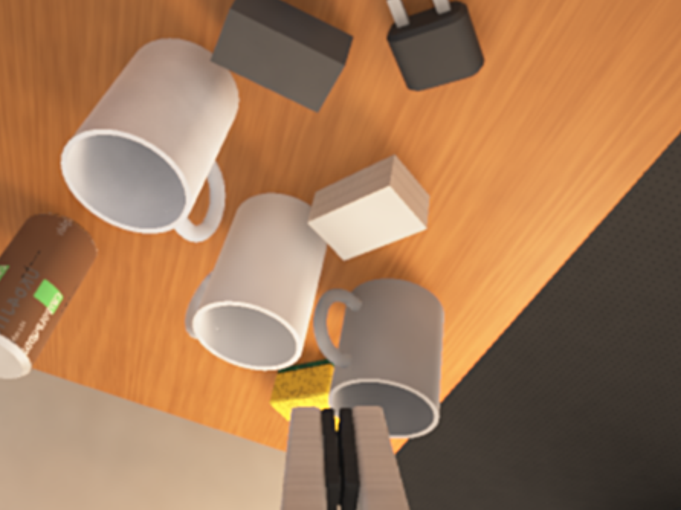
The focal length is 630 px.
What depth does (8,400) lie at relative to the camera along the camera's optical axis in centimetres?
85.1

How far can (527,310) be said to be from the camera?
66.35 inches

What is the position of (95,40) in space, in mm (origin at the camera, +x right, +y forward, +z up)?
(-155, 380, 135)

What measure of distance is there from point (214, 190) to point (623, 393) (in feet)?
5.734

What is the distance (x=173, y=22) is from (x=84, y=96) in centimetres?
9.7

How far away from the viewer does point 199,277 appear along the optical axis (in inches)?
21.36

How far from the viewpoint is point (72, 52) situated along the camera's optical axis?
0.389m

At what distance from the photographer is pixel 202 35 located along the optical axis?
366 mm

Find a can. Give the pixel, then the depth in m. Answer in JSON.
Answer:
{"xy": [22, 296], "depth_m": 0.456}

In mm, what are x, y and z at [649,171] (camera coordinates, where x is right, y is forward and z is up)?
(612, 1312, 169)

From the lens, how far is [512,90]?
36.5 centimetres

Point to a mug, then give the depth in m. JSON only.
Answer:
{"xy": [171, 122], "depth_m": 0.327}

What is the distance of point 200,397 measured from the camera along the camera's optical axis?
70.2cm

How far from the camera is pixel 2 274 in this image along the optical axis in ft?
1.518

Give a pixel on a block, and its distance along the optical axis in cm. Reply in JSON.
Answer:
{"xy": [281, 48], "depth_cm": 33.0}
